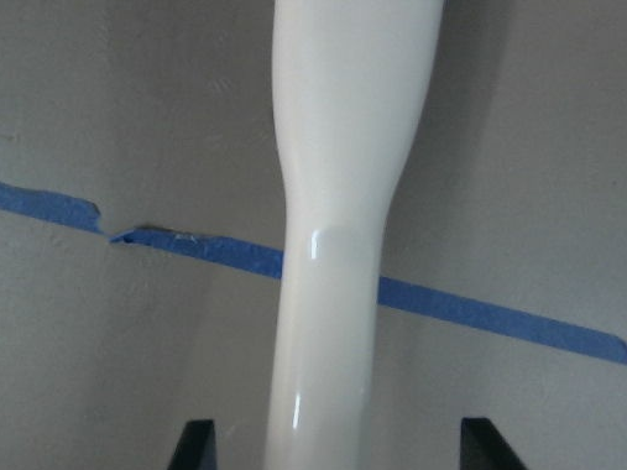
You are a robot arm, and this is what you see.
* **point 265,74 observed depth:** 179mm
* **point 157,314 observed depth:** 193mm
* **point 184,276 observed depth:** 191mm
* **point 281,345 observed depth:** 132mm
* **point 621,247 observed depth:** 201mm
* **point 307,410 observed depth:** 126mm
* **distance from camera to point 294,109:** 129mm
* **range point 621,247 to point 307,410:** 135mm
